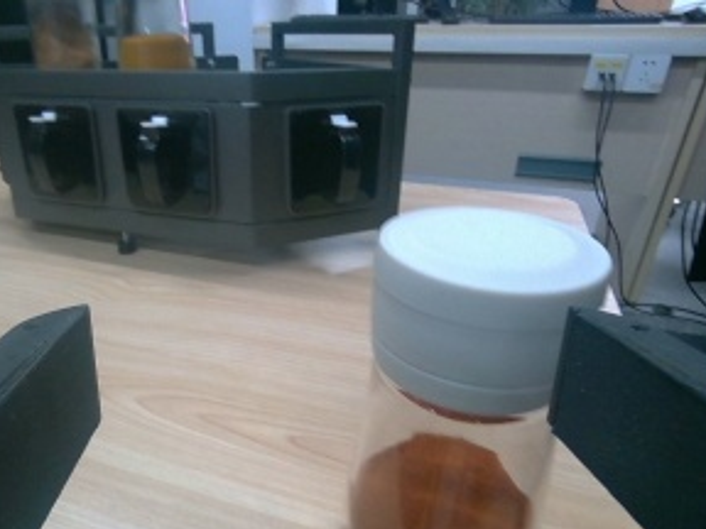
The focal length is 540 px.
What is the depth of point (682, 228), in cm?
163.1
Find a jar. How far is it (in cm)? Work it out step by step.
Position in the image: (153, 30)
Opposite edges: (118, 35), (189, 35)
Size in pixels = 189 − 118 = 71 px
Real size ≈ 6.6 cm
Distance from the camera = focal length × real size / size in pixels = 540 × 6.6 / 71 = 50.2 cm
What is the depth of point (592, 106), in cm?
148.8
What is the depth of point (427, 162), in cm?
175.9
